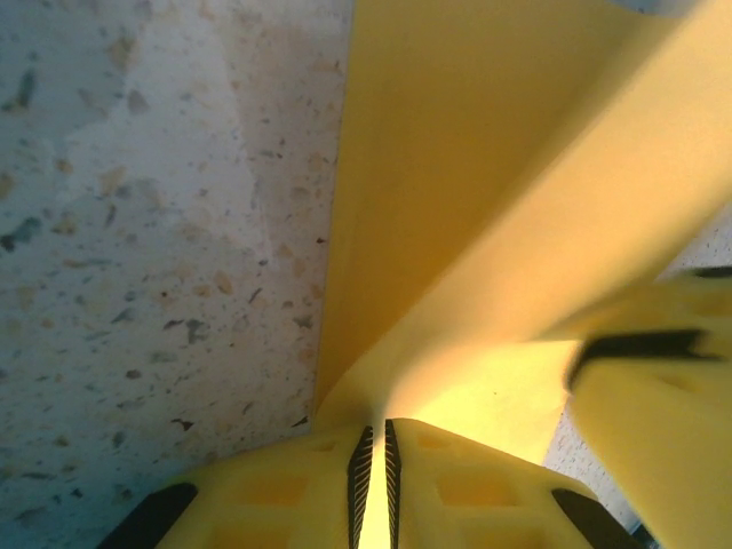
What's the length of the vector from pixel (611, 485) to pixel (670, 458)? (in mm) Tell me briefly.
The actual distance between pixel (611, 485) and pixel (670, 458) is close to 234 millimetres.
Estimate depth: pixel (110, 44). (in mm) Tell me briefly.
Pixel (110, 44) appears at a camera distance of 43 millimetres.
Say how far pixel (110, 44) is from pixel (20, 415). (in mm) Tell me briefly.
As the crow flies, pixel (110, 44) to pixel (20, 415) is 42 millimetres.
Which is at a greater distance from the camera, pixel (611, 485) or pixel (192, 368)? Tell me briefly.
Comparing how far pixel (611, 485) and pixel (192, 368) are from the camera, the farther is pixel (611, 485).
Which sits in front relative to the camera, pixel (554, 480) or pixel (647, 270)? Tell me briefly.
Of pixel (554, 480) and pixel (647, 270), the lower depth value goes to pixel (554, 480).
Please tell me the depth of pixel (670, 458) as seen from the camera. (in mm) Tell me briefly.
The distance from the camera to pixel (670, 458) is 71 millimetres.
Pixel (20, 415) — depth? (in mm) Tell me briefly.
The range from the camera to pixel (20, 415) is 50 millimetres.
